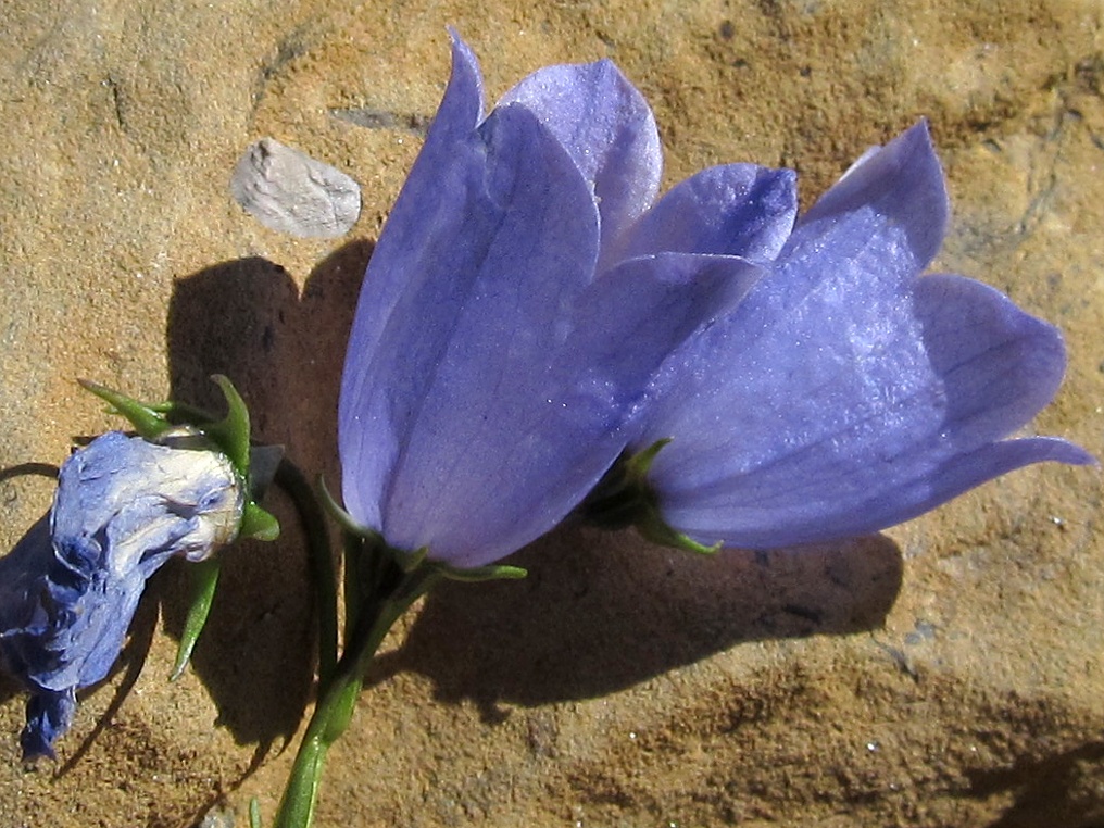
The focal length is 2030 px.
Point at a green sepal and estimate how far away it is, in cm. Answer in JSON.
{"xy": [637, 503], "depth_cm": 8.2}
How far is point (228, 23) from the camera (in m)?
0.088
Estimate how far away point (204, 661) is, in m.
0.084
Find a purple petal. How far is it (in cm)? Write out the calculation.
Position in the image: (401, 281)
Edges: (347, 505), (467, 50)
Apparent size = √((467 − 347)² + (505 − 50)²) = 471 px
True size ≈ 1.8 cm
Depth = focal length × true size / apparent size = 2030 × 1.8 / 471 = 7.8 cm
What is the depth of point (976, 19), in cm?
9.8
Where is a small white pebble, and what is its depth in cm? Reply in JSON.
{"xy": [295, 191], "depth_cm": 8.8}
